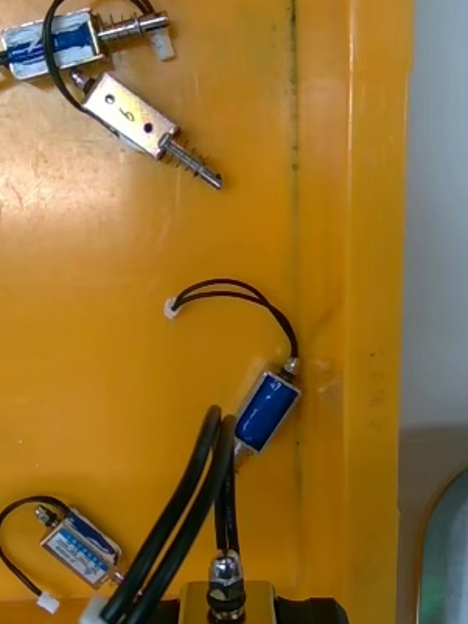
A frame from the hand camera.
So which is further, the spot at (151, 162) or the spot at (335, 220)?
spot at (151, 162)
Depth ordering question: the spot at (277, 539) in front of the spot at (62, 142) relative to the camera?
Nope.
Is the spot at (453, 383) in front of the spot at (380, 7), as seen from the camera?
Nope.
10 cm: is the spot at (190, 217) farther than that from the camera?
Yep.
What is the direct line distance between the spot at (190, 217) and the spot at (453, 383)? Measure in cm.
12.0
